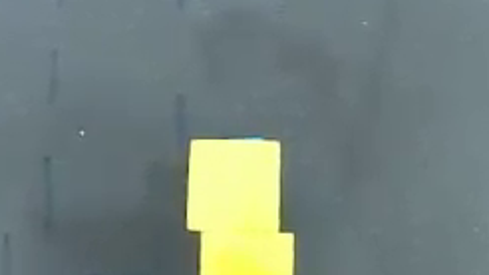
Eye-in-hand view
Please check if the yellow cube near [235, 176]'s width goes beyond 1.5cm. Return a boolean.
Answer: true
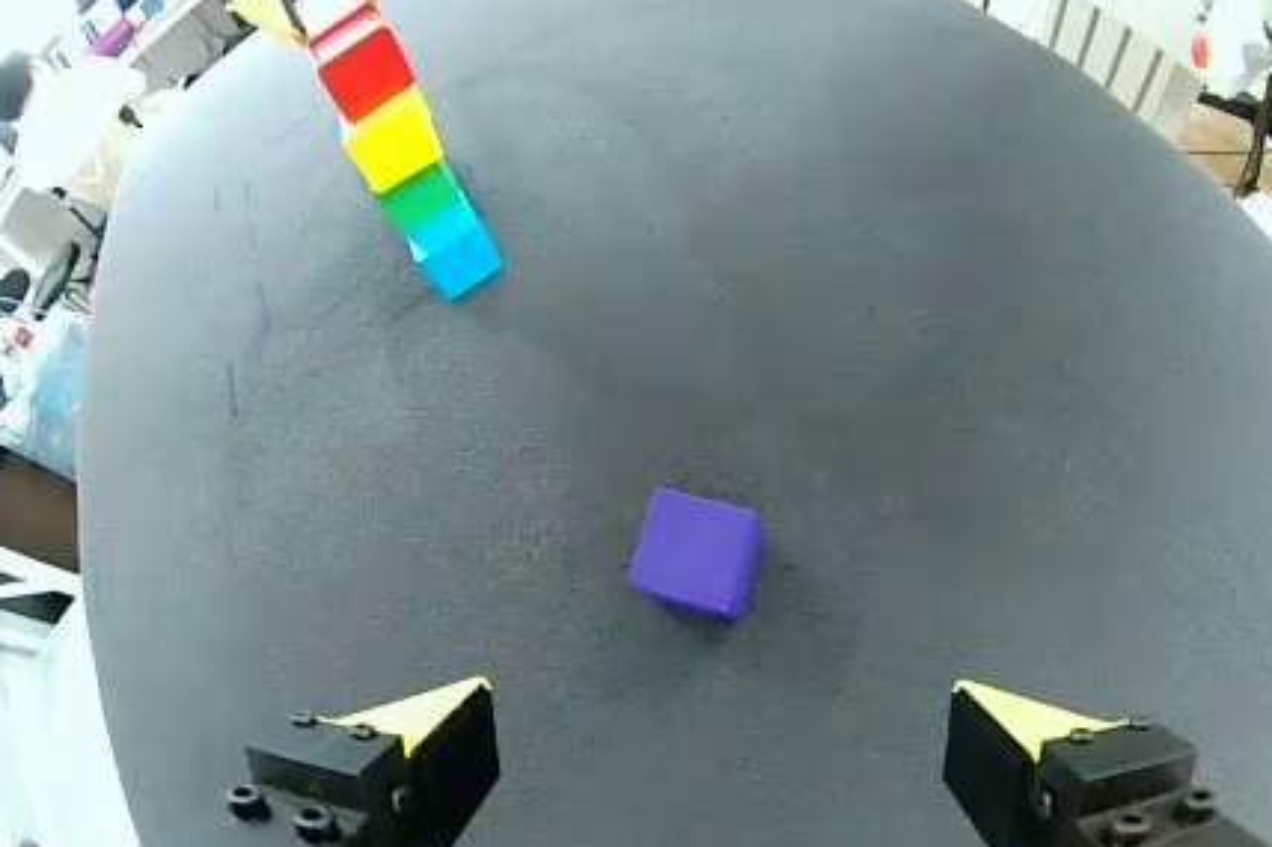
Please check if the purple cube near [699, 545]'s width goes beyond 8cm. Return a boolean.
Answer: false
